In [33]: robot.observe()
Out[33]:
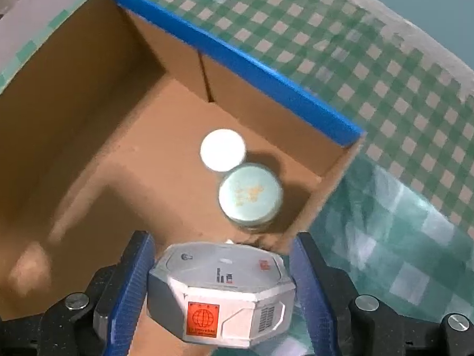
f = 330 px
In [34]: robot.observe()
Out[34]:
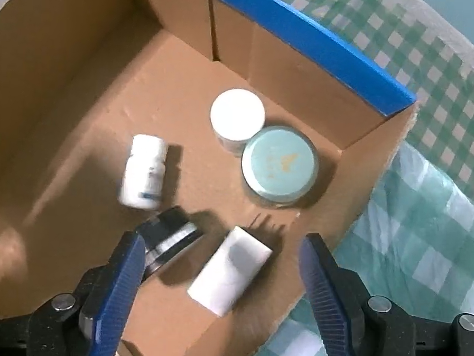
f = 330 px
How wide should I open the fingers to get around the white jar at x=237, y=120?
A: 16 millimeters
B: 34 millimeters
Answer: B
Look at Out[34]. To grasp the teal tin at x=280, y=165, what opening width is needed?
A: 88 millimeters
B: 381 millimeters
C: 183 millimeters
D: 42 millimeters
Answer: D
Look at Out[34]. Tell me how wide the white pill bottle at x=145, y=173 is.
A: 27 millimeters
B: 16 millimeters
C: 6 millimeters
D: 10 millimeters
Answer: A
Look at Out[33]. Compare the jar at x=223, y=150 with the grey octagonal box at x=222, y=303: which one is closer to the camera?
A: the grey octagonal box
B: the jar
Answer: A
